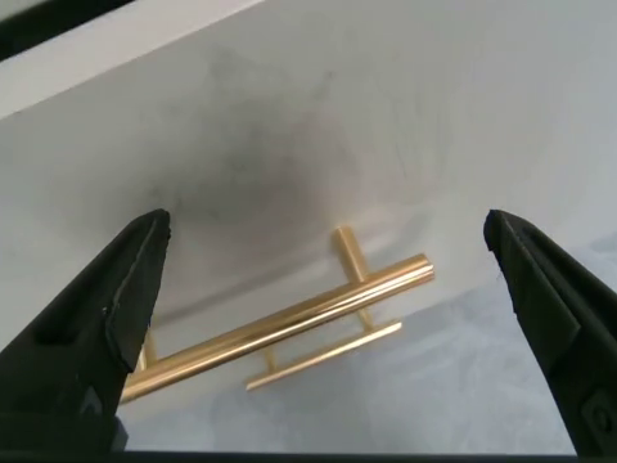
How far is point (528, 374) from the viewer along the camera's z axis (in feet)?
1.793

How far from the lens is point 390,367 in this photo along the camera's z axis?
58.9 centimetres

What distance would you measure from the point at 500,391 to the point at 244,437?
354 millimetres

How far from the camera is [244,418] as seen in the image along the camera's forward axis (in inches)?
24.06

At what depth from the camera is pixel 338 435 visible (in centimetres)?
57.5

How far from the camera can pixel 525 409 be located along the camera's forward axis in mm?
534

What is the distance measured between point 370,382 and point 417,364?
6.8cm

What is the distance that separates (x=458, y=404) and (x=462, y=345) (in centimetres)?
7.6

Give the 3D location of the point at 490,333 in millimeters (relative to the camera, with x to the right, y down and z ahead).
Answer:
(245, 138, 575)

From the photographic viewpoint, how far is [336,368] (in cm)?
60.5

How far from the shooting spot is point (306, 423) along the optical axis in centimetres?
59.0

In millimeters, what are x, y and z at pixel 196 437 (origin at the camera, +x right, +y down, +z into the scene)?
(-165, 302, 613)

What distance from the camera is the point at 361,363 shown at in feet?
1.968

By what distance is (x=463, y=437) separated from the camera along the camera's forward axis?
53.8cm

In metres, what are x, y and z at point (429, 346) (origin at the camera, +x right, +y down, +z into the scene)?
(0.167, 0.159, 0.587)

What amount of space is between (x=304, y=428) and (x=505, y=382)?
27.6 cm
